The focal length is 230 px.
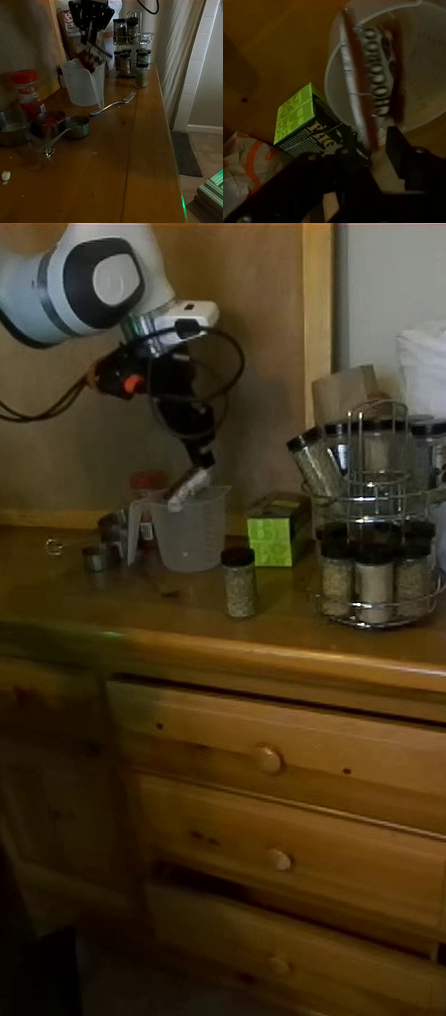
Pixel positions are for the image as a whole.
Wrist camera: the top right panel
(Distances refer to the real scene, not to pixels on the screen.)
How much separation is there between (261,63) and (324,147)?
0.144 meters

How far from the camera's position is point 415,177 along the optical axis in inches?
4.52

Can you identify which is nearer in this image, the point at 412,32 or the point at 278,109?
the point at 412,32

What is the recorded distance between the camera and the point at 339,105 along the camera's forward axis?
221 millimetres

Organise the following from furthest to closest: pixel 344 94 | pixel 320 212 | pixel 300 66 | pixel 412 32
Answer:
pixel 320 212, pixel 300 66, pixel 412 32, pixel 344 94

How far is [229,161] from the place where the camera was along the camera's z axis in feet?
1.089

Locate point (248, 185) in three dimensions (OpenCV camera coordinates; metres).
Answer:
(-0.112, 0.097, 0.293)

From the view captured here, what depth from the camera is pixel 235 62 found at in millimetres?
306

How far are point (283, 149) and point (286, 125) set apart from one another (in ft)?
0.102

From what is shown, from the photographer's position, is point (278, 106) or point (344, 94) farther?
point (278, 106)

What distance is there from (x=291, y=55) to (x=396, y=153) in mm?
215

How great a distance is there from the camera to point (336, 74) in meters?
0.200

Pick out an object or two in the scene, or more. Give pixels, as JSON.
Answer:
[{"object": "packet", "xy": [360, 74]}]

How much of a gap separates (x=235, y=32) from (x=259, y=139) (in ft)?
0.591

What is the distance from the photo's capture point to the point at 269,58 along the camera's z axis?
0.309m

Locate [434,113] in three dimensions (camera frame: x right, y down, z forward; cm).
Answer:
(11.1, 0.3, 25.5)

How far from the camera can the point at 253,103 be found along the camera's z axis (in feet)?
1.135

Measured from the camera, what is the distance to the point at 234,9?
26.8cm
